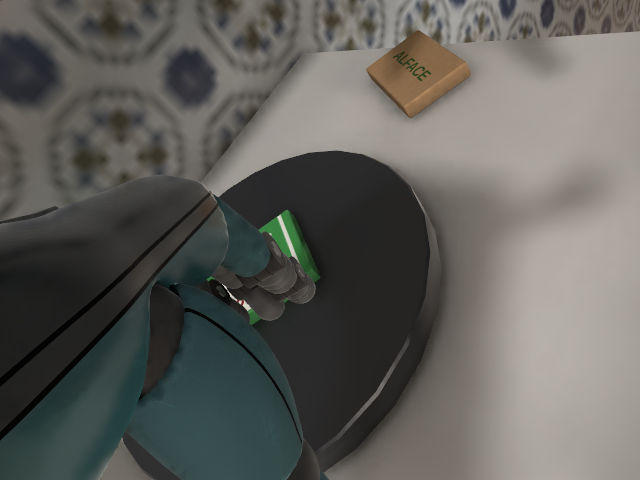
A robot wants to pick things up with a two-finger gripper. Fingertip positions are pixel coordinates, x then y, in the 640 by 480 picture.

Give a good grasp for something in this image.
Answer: [[377, 103], [455, 46]]

